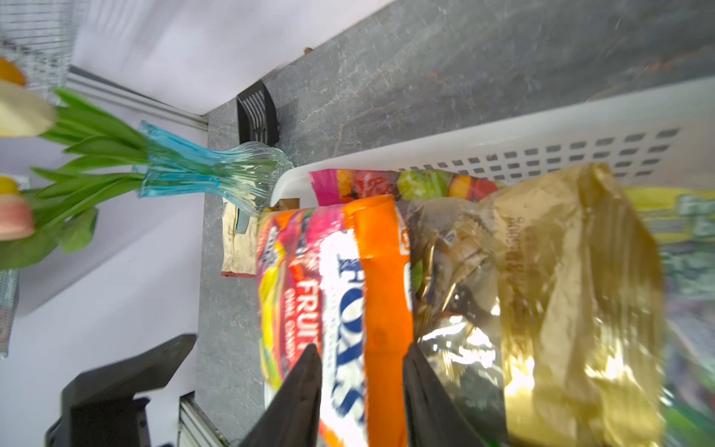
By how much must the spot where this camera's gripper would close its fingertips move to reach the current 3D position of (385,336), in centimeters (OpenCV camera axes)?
(1.2, 0.2, 2.5)

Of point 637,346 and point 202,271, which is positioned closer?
point 637,346

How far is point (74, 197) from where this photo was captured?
0.23 meters

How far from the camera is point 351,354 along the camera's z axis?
0.392 ft

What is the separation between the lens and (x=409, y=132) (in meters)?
0.29

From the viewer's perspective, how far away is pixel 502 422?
0.10 m

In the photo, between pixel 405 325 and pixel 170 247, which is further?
pixel 170 247

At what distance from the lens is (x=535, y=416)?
0.309 feet

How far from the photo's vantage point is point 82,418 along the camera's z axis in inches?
7.01

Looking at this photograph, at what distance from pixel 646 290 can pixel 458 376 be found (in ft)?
0.23

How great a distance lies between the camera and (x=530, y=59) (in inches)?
8.71

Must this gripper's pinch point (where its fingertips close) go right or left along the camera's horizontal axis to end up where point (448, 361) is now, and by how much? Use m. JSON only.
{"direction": "right", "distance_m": 0.040}

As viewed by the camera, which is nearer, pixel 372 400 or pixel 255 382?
pixel 372 400

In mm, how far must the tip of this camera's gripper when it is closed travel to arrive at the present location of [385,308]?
32

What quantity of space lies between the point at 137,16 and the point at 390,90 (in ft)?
1.35

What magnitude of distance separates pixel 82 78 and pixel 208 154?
459 millimetres

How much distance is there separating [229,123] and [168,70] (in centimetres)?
13.5

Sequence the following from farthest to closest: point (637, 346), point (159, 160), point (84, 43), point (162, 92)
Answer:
point (162, 92)
point (84, 43)
point (159, 160)
point (637, 346)

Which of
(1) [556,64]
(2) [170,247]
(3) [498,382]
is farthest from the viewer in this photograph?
(2) [170,247]

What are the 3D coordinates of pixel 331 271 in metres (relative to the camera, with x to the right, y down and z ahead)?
(-0.015, 0.027, 0.136)

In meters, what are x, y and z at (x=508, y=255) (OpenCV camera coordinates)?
(0.061, 0.014, 0.101)

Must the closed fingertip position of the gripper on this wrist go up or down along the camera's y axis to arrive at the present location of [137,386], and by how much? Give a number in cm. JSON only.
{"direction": "down", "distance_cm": 7.0}

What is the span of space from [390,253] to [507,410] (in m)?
0.07

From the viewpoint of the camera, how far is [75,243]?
22.7 cm

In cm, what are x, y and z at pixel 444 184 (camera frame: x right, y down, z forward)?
(5.4, -2.0, 15.9)

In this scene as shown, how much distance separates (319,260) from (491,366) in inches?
3.68

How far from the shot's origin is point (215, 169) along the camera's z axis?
1.105ft
